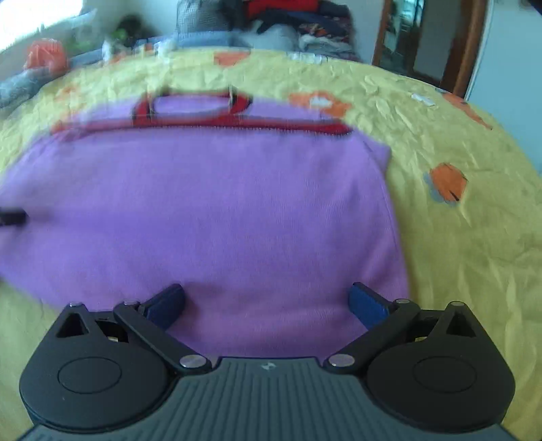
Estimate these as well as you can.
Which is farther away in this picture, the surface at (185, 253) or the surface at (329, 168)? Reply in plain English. The surface at (329, 168), by depth.
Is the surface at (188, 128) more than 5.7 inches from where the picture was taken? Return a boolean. True
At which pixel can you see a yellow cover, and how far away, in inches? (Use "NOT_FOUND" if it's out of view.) (457, 237), 7 inches
